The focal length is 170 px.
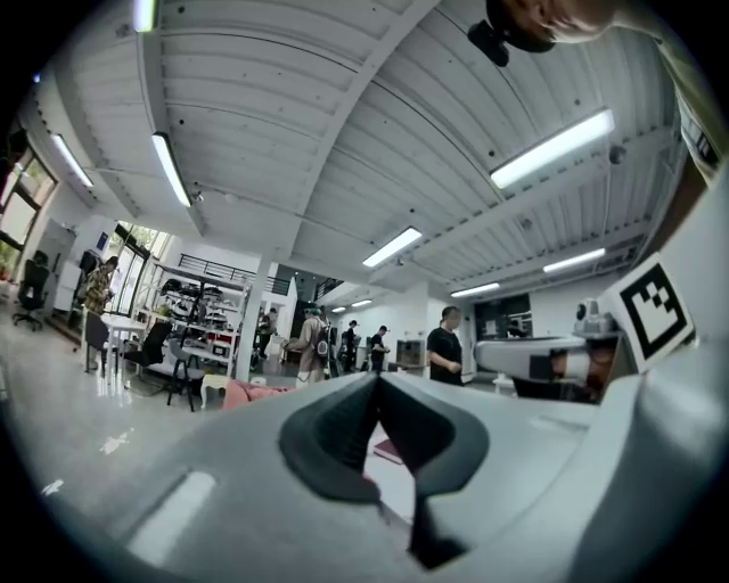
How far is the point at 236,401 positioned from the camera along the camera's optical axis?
630 mm

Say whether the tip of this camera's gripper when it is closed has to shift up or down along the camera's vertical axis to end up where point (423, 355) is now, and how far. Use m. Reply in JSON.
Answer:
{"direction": "down", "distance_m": 1.401}

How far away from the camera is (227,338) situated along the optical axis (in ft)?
7.331

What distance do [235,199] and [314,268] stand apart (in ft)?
7.184

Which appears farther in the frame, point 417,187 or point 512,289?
point 512,289

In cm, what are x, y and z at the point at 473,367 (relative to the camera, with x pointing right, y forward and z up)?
(302.6, 442.0, -229.8)

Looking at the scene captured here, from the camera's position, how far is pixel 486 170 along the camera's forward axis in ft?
4.406

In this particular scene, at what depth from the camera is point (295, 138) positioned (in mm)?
1226

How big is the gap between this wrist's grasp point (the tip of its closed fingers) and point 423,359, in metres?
3.900

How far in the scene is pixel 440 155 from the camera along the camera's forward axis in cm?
131.9

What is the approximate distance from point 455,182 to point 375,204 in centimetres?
97.7

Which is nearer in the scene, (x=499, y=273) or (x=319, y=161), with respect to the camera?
(x=319, y=161)

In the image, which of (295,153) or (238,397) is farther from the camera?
(295,153)

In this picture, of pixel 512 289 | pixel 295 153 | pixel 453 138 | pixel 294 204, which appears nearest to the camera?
pixel 453 138

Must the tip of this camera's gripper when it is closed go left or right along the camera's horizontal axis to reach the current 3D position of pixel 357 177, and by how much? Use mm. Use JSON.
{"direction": "left", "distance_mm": 158}

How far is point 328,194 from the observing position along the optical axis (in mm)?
1927

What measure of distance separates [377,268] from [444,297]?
197.5 cm

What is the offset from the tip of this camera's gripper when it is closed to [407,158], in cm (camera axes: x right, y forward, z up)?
(34.1, 130.0, 131.9)

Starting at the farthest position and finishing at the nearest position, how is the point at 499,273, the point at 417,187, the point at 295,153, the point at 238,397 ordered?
the point at 499,273 → the point at 417,187 → the point at 295,153 → the point at 238,397

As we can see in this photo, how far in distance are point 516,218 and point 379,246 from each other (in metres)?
2.182

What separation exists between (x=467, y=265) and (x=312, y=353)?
331.1 cm

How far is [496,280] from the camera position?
3299 mm

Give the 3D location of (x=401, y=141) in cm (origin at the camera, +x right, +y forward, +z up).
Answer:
(27.3, 125.0, 132.8)

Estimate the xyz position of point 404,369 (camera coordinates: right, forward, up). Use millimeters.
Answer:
(730, 3476, -1717)

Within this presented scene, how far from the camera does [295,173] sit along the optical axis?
162.5 cm

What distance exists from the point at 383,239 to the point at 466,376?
4.256 metres

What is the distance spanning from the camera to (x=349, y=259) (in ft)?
11.751
